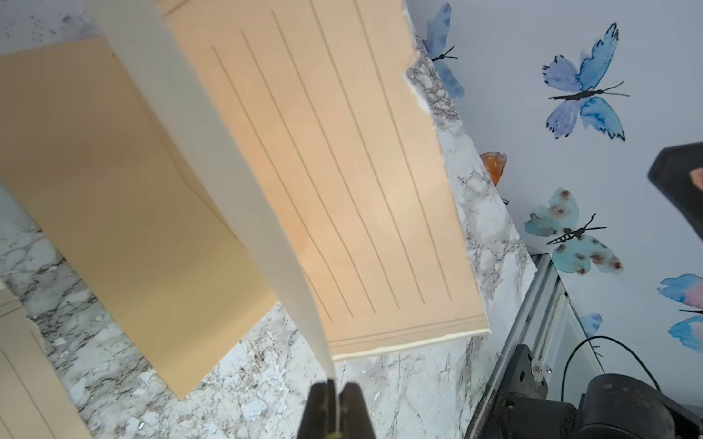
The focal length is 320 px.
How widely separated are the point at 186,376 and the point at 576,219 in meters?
0.612

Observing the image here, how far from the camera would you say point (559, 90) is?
50.7cm

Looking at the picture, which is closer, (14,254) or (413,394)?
(14,254)

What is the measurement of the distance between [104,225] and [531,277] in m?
0.586

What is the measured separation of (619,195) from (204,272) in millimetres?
593

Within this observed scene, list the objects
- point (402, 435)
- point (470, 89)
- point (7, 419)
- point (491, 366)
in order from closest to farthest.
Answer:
1. point (7, 419)
2. point (402, 435)
3. point (491, 366)
4. point (470, 89)

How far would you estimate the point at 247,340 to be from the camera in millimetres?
229

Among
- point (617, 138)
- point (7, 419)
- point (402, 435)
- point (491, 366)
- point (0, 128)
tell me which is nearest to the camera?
point (7, 419)

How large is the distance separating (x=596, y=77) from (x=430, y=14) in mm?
267

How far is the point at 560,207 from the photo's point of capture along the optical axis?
57.3 centimetres

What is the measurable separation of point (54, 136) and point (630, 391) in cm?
49.4

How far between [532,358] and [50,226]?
0.534 metres

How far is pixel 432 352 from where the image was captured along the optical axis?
35.4 centimetres

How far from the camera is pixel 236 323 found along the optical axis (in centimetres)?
22.7

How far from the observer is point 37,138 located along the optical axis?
177 mm

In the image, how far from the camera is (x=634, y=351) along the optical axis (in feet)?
1.963

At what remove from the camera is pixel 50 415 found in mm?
154

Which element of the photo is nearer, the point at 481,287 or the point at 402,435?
the point at 402,435

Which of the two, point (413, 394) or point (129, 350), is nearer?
point (129, 350)

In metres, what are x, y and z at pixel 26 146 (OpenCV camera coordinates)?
(-0.191, -0.040, 0.173)

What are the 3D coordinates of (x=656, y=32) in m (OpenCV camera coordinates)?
(0.376, -0.219, 0.424)

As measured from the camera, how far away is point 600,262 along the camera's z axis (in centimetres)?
57.1

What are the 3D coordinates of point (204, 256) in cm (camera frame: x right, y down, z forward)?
(-10.6, 2.5, 22.3)
